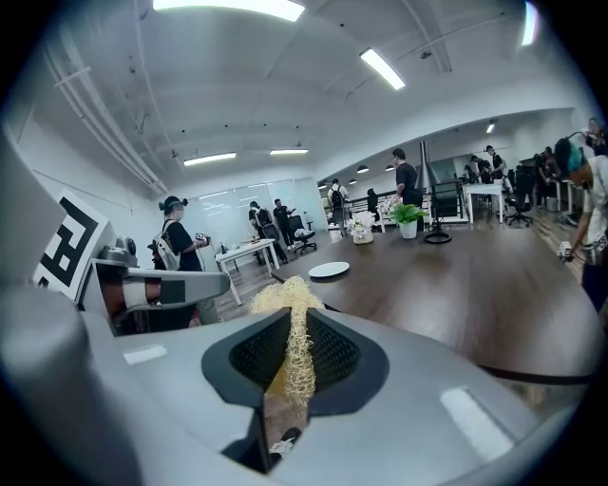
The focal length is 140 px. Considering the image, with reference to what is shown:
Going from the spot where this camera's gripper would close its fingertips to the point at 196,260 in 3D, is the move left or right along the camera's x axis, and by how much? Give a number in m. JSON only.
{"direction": "left", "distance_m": 1.006}

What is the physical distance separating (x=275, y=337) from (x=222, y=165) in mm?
4941

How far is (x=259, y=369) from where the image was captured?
67 mm

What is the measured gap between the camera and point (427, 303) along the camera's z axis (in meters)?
0.250

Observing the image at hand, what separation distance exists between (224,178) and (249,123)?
5.695 ft

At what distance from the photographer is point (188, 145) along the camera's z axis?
2.606m

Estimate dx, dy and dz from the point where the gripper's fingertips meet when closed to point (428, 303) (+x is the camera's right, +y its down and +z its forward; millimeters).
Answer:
(291, 88, 141)

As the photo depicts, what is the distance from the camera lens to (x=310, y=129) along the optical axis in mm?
3667

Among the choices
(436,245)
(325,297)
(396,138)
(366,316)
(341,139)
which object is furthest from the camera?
(341,139)

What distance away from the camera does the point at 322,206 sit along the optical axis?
543.0 cm

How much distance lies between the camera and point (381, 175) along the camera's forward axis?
3983mm

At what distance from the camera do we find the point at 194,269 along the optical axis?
114.0 centimetres

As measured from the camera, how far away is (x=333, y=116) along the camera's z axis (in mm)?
3196

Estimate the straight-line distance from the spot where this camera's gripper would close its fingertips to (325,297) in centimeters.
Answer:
33.3

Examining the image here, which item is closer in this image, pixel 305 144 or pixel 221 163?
pixel 221 163

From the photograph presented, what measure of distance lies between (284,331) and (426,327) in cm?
28.5

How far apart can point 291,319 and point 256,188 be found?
4.728 metres

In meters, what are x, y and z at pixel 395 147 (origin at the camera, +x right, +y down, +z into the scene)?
(2.363, -2.366, 2.912)

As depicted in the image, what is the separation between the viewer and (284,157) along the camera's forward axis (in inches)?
183.39

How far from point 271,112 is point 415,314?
4059mm

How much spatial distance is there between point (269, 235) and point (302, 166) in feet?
11.792

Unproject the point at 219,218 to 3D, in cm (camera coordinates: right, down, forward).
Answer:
(-235.1, -62.0, 375.4)

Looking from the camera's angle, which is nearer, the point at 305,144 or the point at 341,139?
the point at 341,139

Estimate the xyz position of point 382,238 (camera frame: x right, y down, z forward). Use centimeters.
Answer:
(47.5, -1.1, 79.5)

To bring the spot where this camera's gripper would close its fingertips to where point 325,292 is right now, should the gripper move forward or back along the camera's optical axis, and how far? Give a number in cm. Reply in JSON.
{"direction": "forward", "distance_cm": 32.9}

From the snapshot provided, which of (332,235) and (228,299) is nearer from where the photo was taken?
(228,299)

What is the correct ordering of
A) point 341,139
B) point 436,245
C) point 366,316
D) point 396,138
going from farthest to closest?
point 341,139, point 396,138, point 436,245, point 366,316
